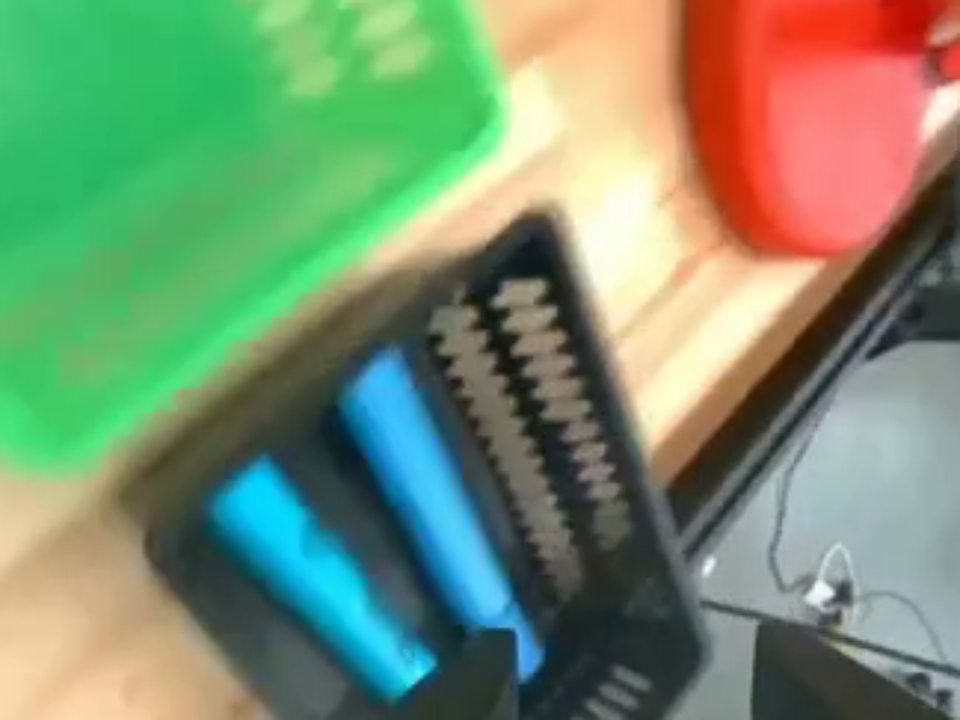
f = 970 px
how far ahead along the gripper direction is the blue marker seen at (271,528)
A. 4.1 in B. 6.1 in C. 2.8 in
A
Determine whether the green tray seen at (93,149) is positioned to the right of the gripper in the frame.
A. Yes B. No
B
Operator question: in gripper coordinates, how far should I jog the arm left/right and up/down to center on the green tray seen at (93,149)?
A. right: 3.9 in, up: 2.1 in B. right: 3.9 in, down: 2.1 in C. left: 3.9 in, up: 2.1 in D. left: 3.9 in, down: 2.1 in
C
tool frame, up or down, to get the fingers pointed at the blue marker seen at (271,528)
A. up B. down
B
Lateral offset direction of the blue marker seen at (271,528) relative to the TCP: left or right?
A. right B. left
B
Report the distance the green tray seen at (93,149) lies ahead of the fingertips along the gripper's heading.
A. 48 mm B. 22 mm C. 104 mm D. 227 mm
C
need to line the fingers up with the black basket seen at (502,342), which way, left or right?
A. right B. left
B
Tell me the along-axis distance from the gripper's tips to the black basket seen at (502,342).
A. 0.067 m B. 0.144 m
B
